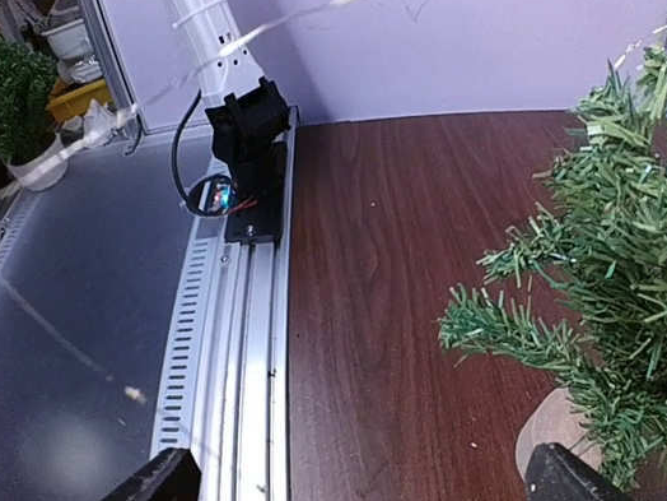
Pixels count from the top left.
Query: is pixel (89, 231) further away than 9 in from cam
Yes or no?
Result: yes
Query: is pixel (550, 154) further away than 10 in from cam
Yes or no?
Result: yes
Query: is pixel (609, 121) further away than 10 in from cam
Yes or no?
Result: no
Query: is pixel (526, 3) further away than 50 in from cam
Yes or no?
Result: no
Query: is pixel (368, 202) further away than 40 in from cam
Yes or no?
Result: no
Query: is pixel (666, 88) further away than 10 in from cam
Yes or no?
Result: no
